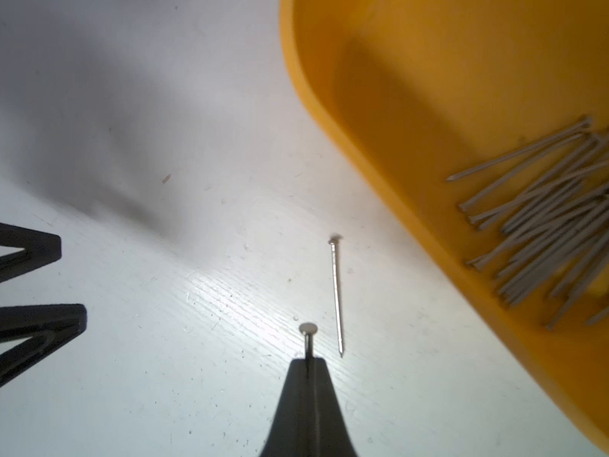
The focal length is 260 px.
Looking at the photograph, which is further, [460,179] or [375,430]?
[375,430]

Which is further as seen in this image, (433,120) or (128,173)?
(128,173)

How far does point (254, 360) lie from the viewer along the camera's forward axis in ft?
0.587

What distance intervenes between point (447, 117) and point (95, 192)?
23.2 centimetres

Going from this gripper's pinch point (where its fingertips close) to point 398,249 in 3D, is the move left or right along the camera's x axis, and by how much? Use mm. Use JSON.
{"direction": "right", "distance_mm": 56}

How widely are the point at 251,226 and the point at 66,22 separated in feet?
0.571

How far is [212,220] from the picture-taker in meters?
0.171

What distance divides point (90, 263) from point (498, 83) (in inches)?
11.10

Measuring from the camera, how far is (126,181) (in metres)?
0.175

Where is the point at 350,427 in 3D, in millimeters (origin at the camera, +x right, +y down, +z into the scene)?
(32, 126, 176)

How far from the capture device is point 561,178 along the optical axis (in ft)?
0.448

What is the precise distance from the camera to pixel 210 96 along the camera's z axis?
6.35 inches

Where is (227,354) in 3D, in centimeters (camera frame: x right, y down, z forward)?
(-5.4, 8.2, 18.1)

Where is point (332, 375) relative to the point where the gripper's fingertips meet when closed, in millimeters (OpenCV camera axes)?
(17, 42, 77)

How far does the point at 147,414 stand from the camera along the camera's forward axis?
0.196 metres

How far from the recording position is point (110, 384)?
0.197 metres

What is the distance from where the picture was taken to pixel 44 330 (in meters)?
0.101

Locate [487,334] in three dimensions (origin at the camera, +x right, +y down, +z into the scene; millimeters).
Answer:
(113, 61, 157)

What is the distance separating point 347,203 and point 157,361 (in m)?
0.173

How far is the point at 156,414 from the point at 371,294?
182mm

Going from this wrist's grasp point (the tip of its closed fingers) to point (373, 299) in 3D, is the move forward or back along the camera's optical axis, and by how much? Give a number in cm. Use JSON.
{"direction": "forward", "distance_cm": 6.7}

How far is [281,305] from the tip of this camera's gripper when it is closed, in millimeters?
78

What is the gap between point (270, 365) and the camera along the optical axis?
0.583 ft

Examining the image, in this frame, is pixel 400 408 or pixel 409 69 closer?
pixel 409 69
